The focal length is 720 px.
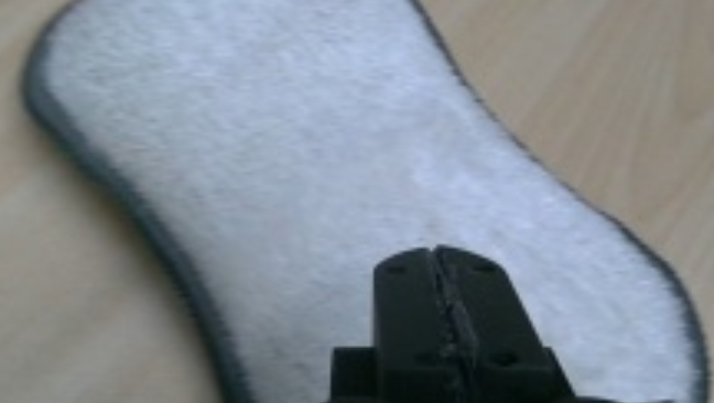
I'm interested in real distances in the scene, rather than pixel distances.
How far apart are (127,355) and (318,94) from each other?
3.01 inches

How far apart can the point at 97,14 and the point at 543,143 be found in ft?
0.39

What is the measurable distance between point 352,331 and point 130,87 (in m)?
0.08

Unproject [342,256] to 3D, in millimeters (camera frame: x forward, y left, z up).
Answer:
(151, 3, -12)

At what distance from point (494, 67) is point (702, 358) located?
3.78 inches

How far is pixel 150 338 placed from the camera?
0.14 metres

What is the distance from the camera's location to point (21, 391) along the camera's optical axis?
0.13 metres

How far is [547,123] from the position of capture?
196 millimetres

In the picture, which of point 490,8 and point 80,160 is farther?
point 490,8

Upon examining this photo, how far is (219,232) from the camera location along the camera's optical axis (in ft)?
0.50

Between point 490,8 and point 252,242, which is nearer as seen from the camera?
point 252,242

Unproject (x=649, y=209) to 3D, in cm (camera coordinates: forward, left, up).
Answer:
(18.6, -7.6, -0.2)

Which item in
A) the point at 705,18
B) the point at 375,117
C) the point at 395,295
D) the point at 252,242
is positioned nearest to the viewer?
the point at 395,295

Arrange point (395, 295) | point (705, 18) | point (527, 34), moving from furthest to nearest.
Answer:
point (705, 18)
point (527, 34)
point (395, 295)

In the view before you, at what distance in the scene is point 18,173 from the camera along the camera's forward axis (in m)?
0.16

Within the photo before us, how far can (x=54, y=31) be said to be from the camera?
180 mm

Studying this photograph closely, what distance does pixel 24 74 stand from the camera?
0.17m

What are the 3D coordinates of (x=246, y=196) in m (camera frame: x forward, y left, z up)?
(0.159, 0.024, 0.001)

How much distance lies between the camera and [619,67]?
0.703 feet

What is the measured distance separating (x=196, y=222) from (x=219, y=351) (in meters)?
0.03

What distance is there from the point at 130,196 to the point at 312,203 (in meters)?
0.04

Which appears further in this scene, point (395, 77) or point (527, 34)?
point (527, 34)

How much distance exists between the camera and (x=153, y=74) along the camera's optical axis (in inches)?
6.87
